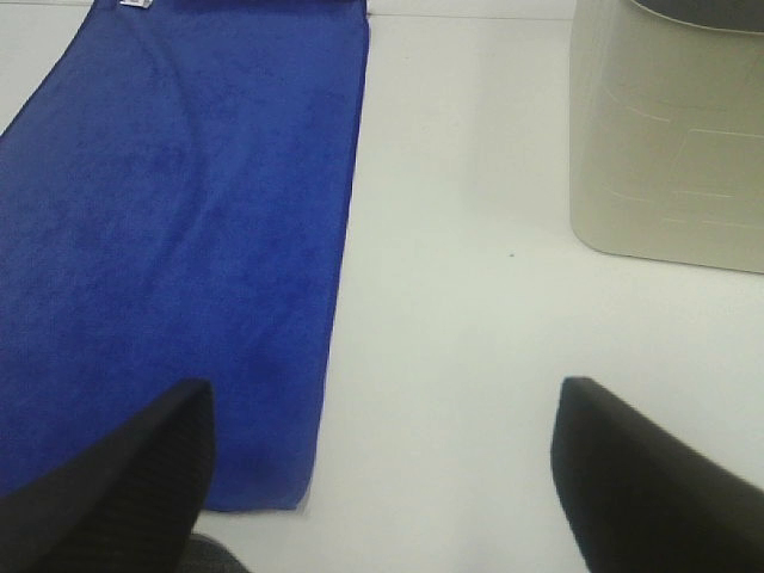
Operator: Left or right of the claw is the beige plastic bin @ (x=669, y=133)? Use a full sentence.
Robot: In the photo, the beige plastic bin @ (x=669, y=133) is found to the right of the gripper.
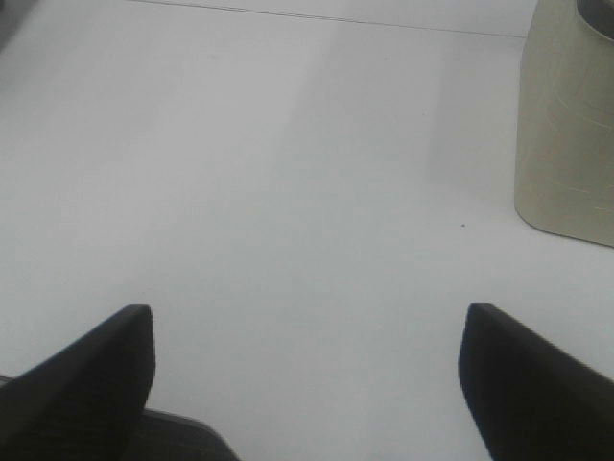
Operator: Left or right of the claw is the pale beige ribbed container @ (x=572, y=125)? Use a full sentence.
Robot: In the photo, the pale beige ribbed container @ (x=572, y=125) is found to the right of the gripper.
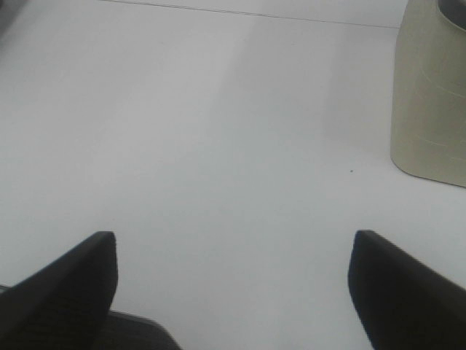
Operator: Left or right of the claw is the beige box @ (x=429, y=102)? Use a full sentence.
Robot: In the photo, the beige box @ (x=429, y=102) is found to the right of the gripper.
